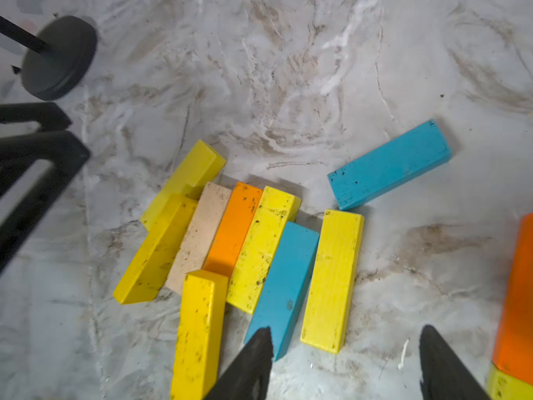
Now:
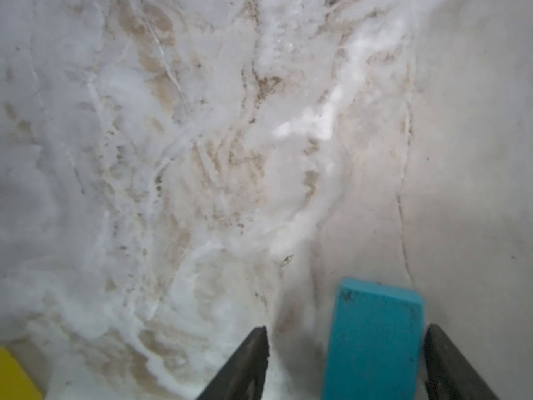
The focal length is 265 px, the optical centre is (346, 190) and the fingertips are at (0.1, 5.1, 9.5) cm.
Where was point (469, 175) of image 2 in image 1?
[407, 49]
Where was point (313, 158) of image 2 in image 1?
[339, 54]
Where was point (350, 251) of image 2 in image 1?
[355, 87]
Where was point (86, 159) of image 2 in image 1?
[241, 70]
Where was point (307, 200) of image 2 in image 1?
[336, 70]
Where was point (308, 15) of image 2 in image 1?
out of view
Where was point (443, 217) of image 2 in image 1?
[396, 67]
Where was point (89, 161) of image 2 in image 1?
[243, 71]
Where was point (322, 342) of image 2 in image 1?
[343, 123]
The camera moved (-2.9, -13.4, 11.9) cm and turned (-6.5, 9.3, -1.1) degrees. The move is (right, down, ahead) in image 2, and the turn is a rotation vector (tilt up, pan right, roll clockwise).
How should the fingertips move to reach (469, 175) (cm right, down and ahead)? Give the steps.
In image 1: (407, 49)
Lens distortion: small, but non-square pixels can throw off triangulation
Depth by eye ≈ 10.4 cm
Right of the camera = (x − centre x) × depth ÷ focal length = (469 − 346) × 10.4 ÷ 265 = 4.8 cm
Down from the camera = (y − centre y) × depth ÷ focal length = (175 − 190) × 10.4 ÷ 265 = -0.6 cm
From the fingertips = (right, down, depth) − fingertips = (4.8, -0.6, 10.4) − (0.1, 5.1, 9.5) = (4.7, -5.7, 0.9) cm
Between the fingers? no
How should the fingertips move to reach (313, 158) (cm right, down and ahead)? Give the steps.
In image 1: (339, 54)
Lens distortion: small, but non-square pixels can throw off triangulation
Depth by eye ≈ 11.0 cm
Right of the camera = (x − centre x) × depth ÷ focal length = (313 − 346) × 11.0 ÷ 265 = -1.4 cm
Down from the camera = (y − centre y) × depth ÷ focal length = (158 − 190) × 11.0 ÷ 265 = -1.3 cm
From the fingertips = (right, down, depth) − fingertips = (-1.4, -1.3, 11.0) − (0.1, 5.1, 9.5) = (-1.5, -6.4, 1.5) cm
Between the fingers? no
